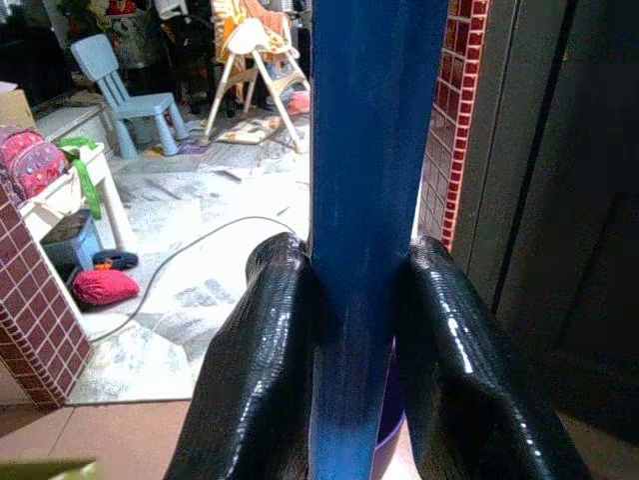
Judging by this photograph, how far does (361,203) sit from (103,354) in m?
1.249

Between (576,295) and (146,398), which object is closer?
(576,295)

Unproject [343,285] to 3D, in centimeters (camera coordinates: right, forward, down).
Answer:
(0.5, 8.1, 1.0)

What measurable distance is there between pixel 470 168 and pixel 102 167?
1156 mm

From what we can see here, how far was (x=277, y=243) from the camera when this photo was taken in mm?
88

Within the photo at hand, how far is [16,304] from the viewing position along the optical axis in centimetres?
86.5

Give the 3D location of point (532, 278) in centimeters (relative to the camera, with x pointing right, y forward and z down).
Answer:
(40.9, 78.1, 8.4)

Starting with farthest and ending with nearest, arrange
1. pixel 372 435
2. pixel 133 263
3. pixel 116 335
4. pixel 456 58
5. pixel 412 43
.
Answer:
pixel 133 263 → pixel 116 335 → pixel 456 58 → pixel 372 435 → pixel 412 43

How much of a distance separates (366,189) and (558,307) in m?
0.858

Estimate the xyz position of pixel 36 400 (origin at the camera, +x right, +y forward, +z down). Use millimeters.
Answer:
(-681, 970, 396)

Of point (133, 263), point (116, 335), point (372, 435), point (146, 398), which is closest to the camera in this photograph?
point (372, 435)

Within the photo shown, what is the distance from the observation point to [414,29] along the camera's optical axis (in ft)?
0.204

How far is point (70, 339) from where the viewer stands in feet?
3.384

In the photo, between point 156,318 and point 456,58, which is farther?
point 156,318

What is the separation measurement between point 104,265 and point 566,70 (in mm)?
1393

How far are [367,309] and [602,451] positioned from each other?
3.372ft

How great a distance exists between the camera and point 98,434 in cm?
91.9

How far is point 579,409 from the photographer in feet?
2.833

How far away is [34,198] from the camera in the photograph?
1017mm

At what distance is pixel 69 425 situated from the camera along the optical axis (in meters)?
0.942

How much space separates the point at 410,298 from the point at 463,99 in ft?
2.135

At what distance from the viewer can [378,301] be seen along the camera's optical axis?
0.083 m
